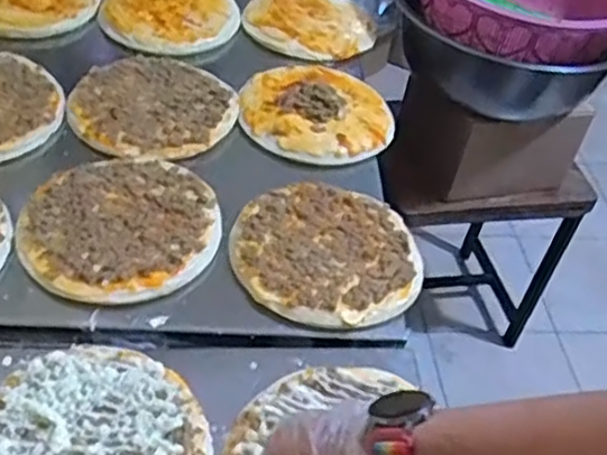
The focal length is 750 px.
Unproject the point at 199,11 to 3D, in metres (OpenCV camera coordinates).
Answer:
(-0.159, -0.329, 1.136)

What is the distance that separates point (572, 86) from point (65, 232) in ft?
2.514

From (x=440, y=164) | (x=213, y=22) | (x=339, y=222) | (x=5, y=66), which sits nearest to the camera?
(x=339, y=222)

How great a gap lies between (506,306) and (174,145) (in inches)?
40.39

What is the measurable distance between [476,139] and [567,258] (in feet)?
2.863

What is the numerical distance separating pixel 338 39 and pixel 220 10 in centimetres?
19.0

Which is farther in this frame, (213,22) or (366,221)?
(213,22)

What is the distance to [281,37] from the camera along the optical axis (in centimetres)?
111.4

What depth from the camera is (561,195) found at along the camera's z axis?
135.6cm

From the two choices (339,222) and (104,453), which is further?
(339,222)

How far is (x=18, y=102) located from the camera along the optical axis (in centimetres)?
92.9

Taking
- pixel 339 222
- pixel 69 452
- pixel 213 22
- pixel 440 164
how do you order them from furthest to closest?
pixel 440 164, pixel 213 22, pixel 339 222, pixel 69 452

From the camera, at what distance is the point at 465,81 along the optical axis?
1169mm

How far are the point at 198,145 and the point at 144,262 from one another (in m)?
0.209

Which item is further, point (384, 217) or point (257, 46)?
point (257, 46)

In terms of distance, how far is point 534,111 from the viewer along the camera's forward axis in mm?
1180

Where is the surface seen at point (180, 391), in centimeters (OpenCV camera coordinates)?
(-10.4, 13.9, 63.3)

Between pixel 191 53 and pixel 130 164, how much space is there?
0.276 m

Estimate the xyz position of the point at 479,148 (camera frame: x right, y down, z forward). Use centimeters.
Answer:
(29.9, -13.4, 127.6)

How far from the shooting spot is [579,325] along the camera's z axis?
1.825 meters

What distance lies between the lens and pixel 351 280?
768 millimetres

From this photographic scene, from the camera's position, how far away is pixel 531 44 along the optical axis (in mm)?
1083

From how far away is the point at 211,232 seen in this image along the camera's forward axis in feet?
2.619
